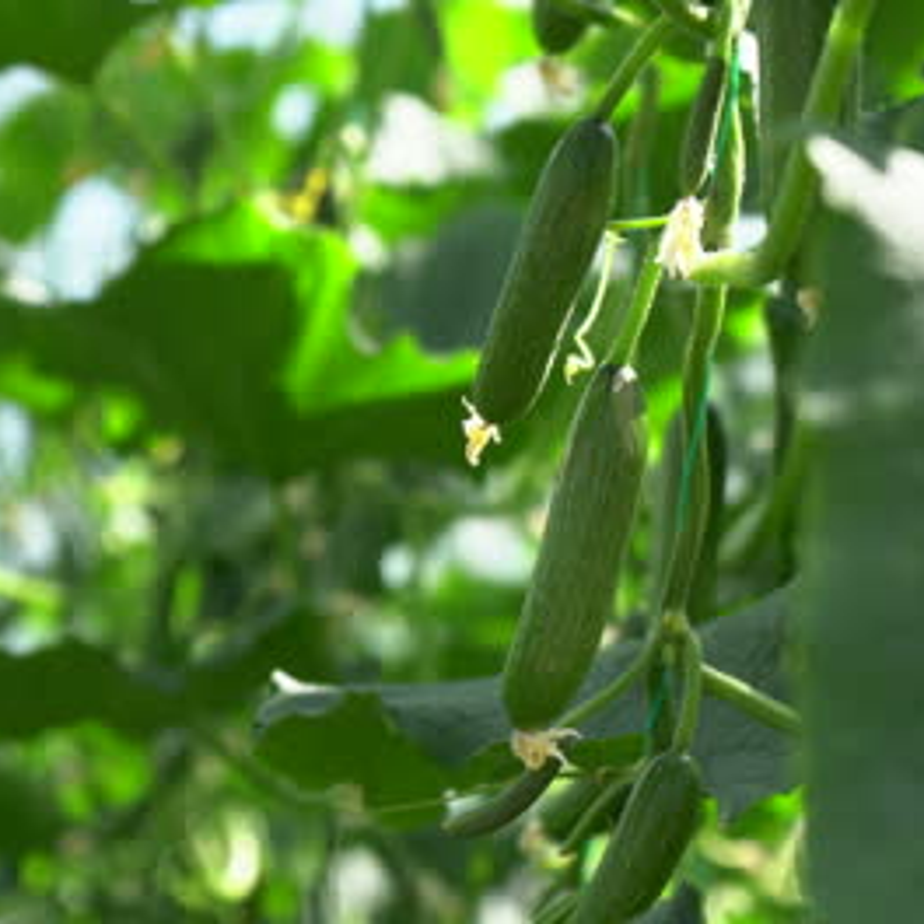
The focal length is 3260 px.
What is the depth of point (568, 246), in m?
1.06
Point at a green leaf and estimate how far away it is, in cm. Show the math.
Pixel: (470, 733)
Endpoints: (260, 754), (778, 691)
Size in the image = sqrt((778 - 260)^2 + (754 - 691)^2) = 522 px
Physical size ≈ 19.9 cm
Depth = focal length * physical size / size in the image = 3260 * 19.9 / 522 = 124.3 cm
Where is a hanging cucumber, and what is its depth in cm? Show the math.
Pixel: (579, 554)
Endpoints: (526, 761), (628, 369)
Size in the image = sqrt((628 - 526)^2 + (761 - 369)^2) = 405 px
Physical size ≈ 12.9 cm
Depth = focal length * physical size / size in the image = 3260 * 12.9 / 405 = 103.8 cm
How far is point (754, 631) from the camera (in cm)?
124.6
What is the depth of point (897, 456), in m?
0.77
